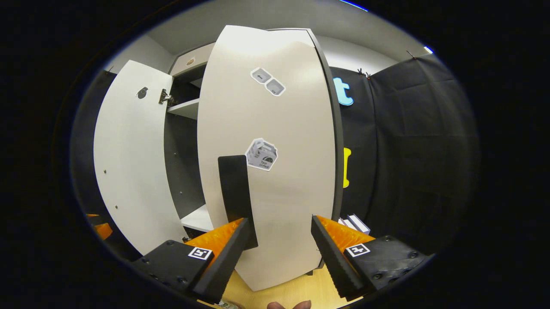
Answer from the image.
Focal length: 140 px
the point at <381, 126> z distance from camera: 80.2 cm
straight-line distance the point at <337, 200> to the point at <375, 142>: 90.5 cm
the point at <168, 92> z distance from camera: 30.2 cm
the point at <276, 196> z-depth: 26.9 cm
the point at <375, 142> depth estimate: 86.6 cm
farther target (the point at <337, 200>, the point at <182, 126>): the point at <182, 126>
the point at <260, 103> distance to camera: 25.3 cm
